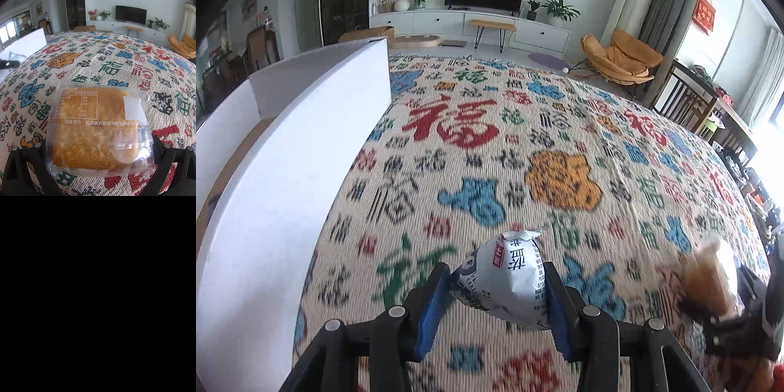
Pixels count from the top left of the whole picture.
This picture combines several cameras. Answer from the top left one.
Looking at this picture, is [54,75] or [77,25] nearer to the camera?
[54,75]

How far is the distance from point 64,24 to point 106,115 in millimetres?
4399

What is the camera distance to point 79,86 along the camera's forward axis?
0.319 feet

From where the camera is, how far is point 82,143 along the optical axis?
0.064 metres

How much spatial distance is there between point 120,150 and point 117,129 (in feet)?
0.057

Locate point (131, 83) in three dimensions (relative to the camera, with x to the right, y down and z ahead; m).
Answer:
(0.061, -0.027, 0.160)

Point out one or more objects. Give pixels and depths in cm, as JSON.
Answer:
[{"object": "woven cloth", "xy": [169, 84], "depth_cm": 16.1}, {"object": "wrapped bread", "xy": [95, 128], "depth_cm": 7.1}]

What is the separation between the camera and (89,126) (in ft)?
0.236

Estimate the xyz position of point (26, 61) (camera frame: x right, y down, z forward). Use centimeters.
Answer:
(-28.7, -14.5, 27.0)

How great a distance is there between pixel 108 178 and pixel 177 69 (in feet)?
1.070

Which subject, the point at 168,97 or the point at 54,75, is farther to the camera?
the point at 54,75

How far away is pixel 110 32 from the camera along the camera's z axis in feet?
6.804

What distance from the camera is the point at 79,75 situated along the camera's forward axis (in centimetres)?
18.0

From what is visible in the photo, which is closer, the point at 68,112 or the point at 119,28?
the point at 68,112

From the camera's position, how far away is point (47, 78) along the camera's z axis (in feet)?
0.603

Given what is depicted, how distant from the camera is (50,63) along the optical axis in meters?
0.226

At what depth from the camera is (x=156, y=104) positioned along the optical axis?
131 millimetres

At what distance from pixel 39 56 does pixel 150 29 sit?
8.501 feet
